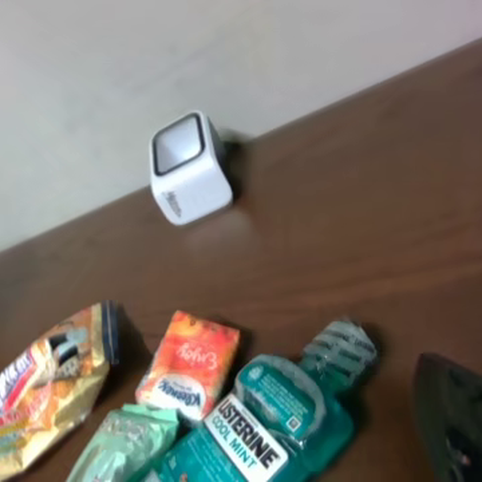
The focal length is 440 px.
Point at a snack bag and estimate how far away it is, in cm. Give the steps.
Position in the image: (185, 375)
Edges: (171, 407), (207, 320)
Size in pixels = sqrt((207 - 171)^2 + (407 - 320)^2) = 94 px
True size ≈ 6.6 cm
Depth = focal length * true size / size in pixels = 440 * 6.6 / 94 = 30.9 cm
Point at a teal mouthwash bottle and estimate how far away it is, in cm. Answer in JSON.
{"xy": [275, 433], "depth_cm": 22.3}
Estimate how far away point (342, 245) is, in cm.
35.1
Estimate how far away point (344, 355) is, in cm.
24.1
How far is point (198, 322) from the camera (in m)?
0.317
